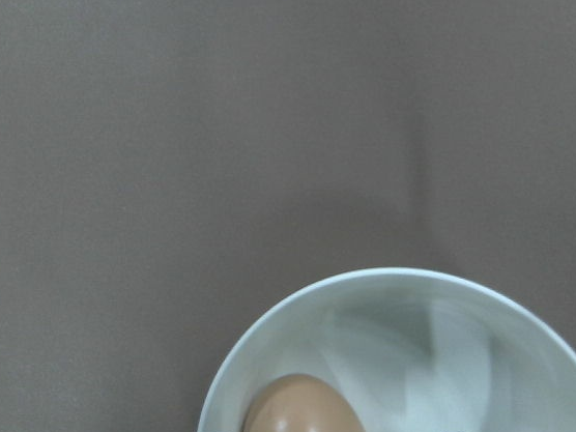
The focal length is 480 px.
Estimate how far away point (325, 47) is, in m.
0.19
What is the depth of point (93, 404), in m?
0.20
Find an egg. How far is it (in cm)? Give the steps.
Location: (297, 406)
Endpoints: (251, 406), (349, 406)
Apparent size = 349 − 251 = 98 px
Physical size ≈ 3.3 cm
Depth = focal length × physical size ÷ apparent size = 480 × 3.3 ÷ 98 = 16.2 cm
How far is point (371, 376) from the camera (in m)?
0.18
